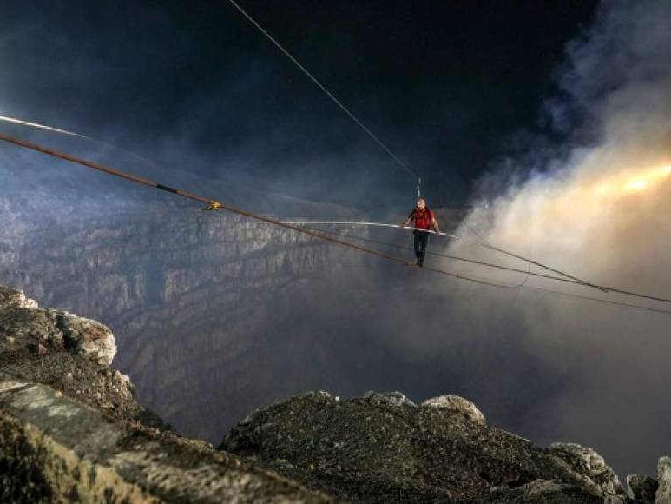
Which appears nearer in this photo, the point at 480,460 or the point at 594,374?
the point at 480,460

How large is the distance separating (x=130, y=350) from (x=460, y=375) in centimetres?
4658

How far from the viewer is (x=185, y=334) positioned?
181ft

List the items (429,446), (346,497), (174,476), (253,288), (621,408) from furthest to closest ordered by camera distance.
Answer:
(253,288)
(621,408)
(429,446)
(346,497)
(174,476)

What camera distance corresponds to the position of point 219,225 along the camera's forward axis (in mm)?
65918

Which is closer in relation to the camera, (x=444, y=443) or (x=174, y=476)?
(x=174, y=476)

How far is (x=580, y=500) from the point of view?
4662 millimetres

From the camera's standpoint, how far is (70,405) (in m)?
1.83

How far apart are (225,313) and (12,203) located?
30.5 metres

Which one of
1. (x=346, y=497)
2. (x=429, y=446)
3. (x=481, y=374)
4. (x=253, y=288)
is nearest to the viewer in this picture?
(x=346, y=497)

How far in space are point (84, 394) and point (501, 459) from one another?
24.8ft

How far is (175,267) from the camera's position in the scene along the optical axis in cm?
5867

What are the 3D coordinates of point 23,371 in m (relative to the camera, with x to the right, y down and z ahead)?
(-5.64, 2.16, 6.81)

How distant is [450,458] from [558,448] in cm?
371

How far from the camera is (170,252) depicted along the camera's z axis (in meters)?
59.1

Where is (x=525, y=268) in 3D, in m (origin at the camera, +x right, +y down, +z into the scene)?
(34.31, 3.09, 67.35)

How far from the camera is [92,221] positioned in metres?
52.4

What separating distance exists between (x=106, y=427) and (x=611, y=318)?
226 feet

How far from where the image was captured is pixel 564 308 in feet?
199

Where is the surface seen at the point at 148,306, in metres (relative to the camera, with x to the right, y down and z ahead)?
(-26.40, 7.66, 52.96)

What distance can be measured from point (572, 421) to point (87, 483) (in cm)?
5538

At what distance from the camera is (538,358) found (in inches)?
2121

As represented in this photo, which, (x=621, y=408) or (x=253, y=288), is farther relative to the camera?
(x=253, y=288)
